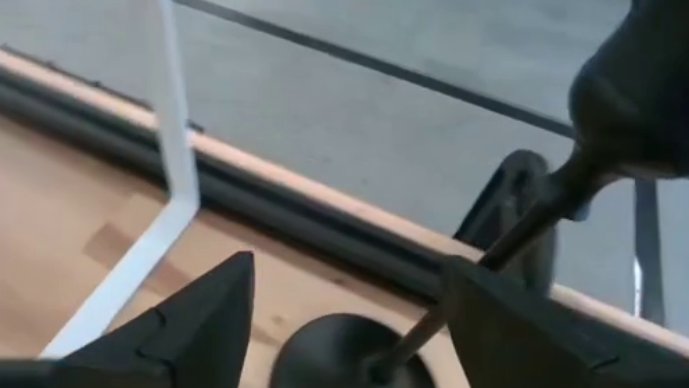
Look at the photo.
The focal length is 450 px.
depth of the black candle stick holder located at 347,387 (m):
0.168
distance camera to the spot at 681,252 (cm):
139.7
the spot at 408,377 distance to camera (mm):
176
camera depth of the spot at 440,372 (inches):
7.6
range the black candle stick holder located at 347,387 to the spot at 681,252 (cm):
157.7
